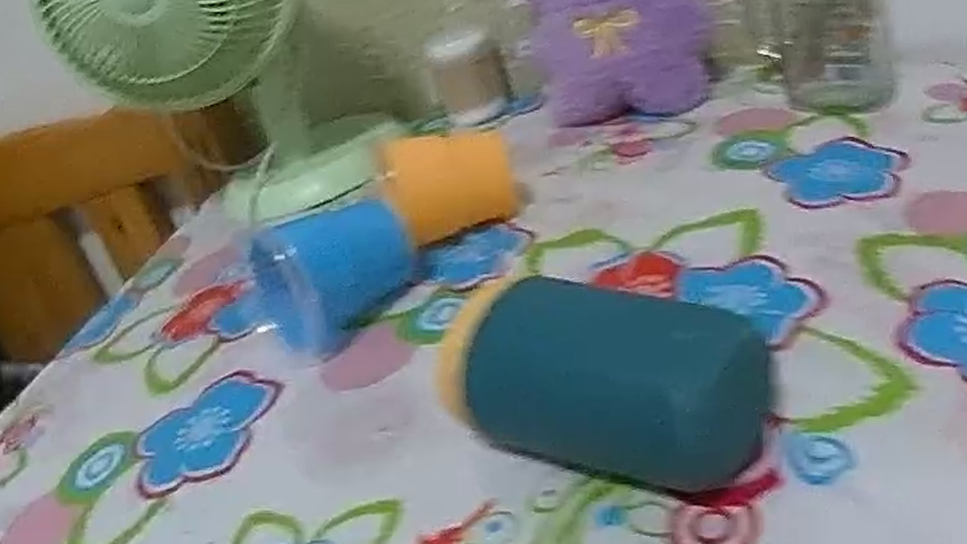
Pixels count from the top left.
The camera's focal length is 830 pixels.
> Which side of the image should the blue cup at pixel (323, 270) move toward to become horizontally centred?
right
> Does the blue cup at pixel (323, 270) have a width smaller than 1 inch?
no
